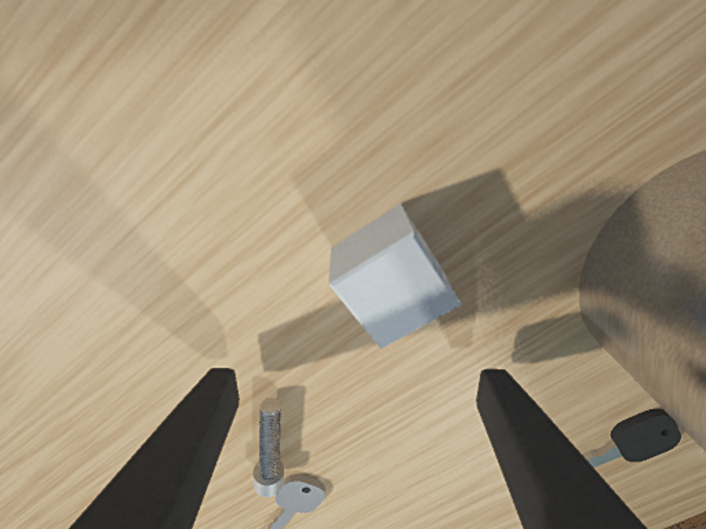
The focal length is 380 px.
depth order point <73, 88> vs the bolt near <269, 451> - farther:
The bolt near <269, 451>
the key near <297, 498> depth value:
0.167 m
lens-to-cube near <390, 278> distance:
0.097 m
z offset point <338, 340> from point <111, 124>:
0.033 m
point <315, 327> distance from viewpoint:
0.133 m
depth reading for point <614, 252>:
0.113 m
